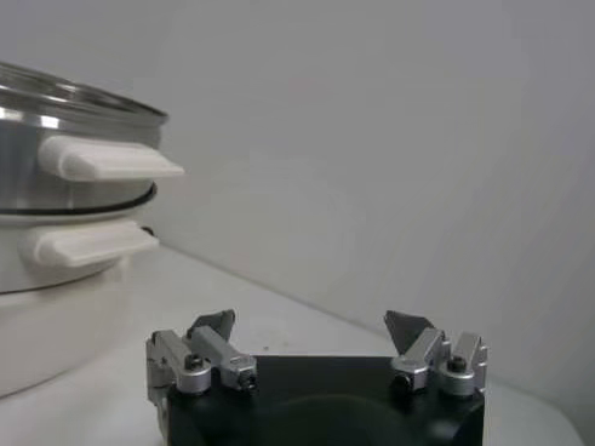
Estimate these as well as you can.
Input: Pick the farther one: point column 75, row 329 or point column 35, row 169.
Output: Point column 75, row 329.
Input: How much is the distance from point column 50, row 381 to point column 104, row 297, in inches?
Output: 3.1 inches.
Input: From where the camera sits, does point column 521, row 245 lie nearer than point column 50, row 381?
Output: No.
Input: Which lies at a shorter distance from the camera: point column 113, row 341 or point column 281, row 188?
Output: Point column 113, row 341.
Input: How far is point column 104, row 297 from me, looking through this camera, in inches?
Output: 13.0 inches.
